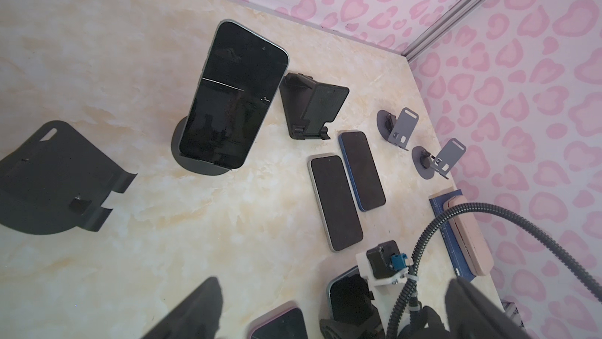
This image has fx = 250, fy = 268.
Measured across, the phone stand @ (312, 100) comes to 97 mm.
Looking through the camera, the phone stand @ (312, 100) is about 380 mm away.
